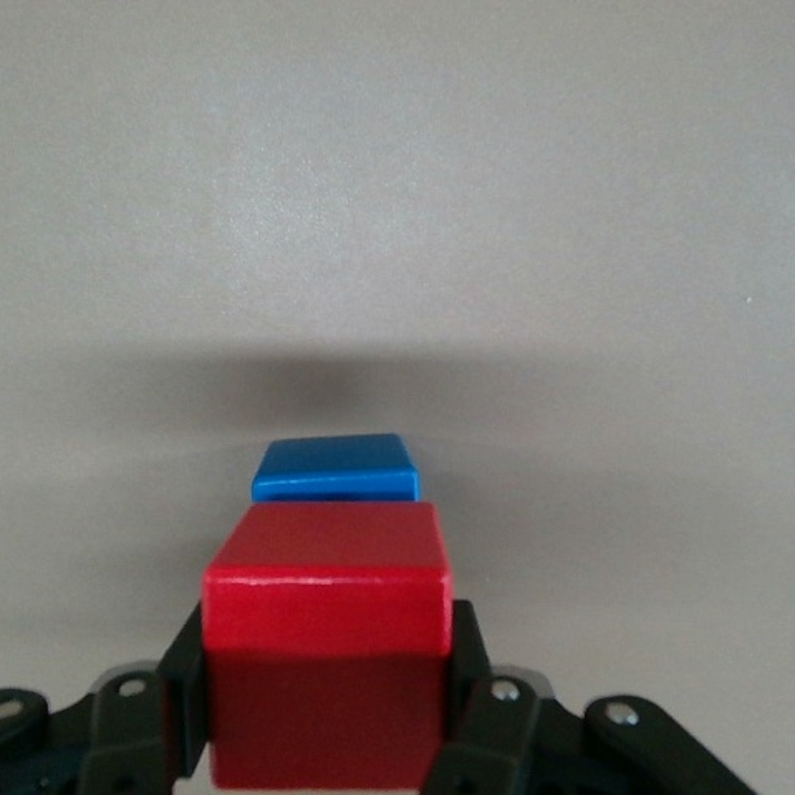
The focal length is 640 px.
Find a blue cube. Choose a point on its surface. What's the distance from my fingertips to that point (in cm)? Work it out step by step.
Where the fingertips would meet: at (339, 633), depth: about 16.4 cm
Blue cube: at (338, 471), depth: about 19.4 cm
Forward = object depth - fingertip depth = 19.4 - 16.4 = 3.0 cm
Right of the fingertips: about -0.2 cm
Down from the fingertips: about -3.8 cm
Distance = sqrt(forward^2 + right^2 + down^2) = sqrt(3.0^2 + (-0.2)^2 + (-3.8)^2) = 4.8 cm
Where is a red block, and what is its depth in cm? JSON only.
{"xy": [328, 640], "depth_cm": 13.4}
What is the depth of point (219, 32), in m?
0.21
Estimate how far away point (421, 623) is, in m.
0.13
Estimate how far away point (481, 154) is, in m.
0.22
